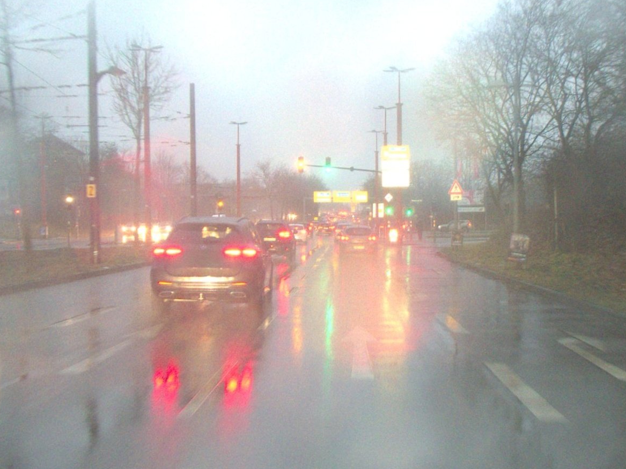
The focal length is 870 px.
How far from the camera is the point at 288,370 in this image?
1365 centimetres

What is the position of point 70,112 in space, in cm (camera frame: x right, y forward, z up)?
(-782, 2864, 376)

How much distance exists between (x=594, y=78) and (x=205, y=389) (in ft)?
48.1

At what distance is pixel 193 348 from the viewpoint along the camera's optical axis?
13.6m

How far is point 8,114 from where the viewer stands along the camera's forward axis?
2269cm

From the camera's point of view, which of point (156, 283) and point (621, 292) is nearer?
point (156, 283)

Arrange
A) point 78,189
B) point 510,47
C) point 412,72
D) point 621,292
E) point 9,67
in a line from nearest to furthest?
point 621,292 → point 9,67 → point 78,189 → point 510,47 → point 412,72

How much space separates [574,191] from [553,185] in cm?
410

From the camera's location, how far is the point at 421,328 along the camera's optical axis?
6473 cm

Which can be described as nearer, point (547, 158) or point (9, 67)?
point (9, 67)

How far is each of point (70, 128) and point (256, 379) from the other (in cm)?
1734

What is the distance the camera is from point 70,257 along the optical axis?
2879 cm

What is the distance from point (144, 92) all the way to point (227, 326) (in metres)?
21.1

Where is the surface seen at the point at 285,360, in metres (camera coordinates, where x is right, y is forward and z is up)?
(-0.42, 13.64, -1.88)

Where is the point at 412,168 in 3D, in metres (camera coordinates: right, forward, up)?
(7.46, 64.81, 4.75)

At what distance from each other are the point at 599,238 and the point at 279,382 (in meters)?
21.5

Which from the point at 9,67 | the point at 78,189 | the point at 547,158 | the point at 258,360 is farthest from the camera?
the point at 547,158

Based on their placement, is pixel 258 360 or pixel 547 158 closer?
pixel 258 360

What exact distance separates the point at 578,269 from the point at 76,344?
16174 mm

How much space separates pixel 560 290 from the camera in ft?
65.7

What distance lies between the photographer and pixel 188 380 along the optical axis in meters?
13.7

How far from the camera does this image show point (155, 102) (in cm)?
3553

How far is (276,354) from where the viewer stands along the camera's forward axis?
13.7m
